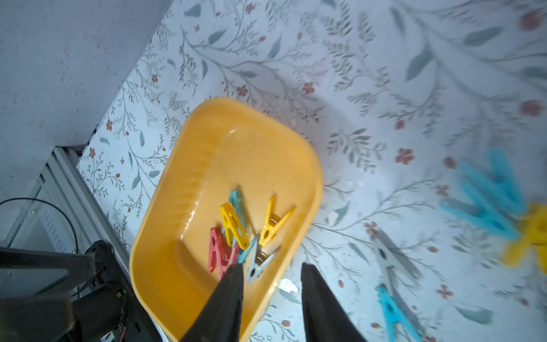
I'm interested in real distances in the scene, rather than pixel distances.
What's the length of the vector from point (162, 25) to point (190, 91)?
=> They're about 0.124 meters apart.
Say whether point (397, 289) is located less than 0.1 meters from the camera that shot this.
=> Nope.
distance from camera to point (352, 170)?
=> It's 0.217 meters away.
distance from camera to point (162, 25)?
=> Maybe 0.313 meters.
